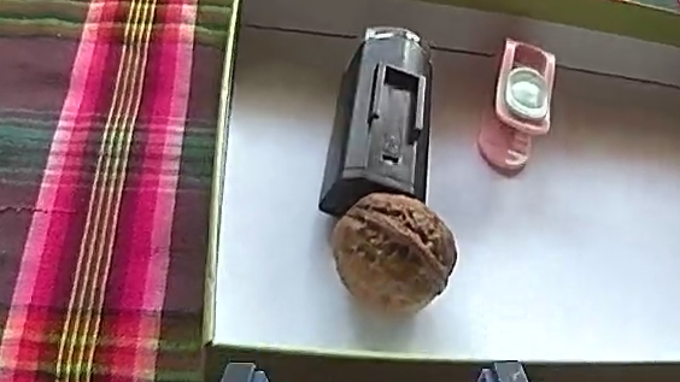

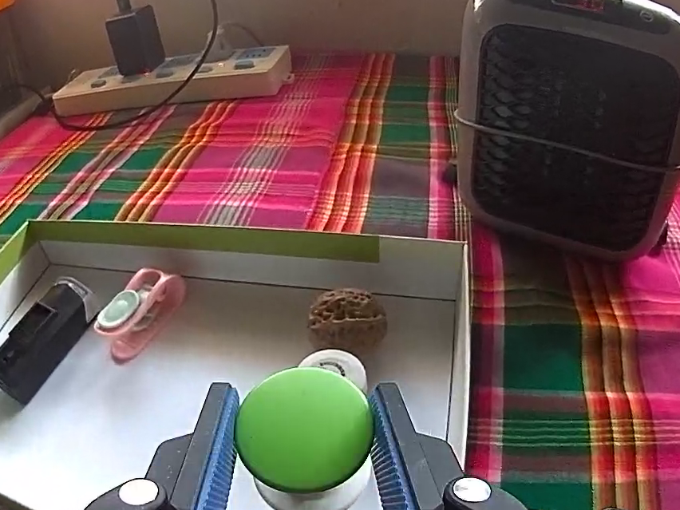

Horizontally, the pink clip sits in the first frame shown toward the right.
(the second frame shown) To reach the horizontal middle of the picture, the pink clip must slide right.
